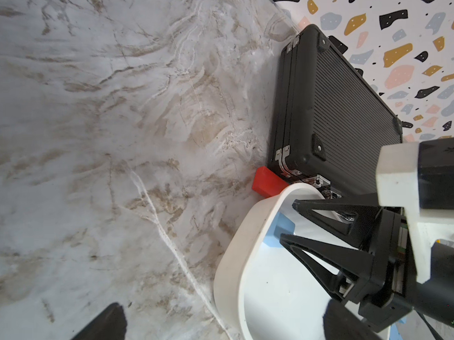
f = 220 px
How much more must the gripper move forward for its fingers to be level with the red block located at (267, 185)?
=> Around 17.6 cm forward.
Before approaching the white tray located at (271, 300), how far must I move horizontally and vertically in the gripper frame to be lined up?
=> Go 5.6 cm right and 14.0 cm down.
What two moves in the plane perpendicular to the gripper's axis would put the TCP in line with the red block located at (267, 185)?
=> You'd move 5.3 cm right and 3.0 cm down.
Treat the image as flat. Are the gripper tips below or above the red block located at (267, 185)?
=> The gripper tips appear below the red block located at (267, 185) in the image.
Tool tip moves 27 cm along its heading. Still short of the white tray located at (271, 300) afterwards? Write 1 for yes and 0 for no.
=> 0
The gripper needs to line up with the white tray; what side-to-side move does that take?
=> Just about 5.6 cm right.
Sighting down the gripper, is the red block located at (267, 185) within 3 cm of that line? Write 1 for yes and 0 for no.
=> 0
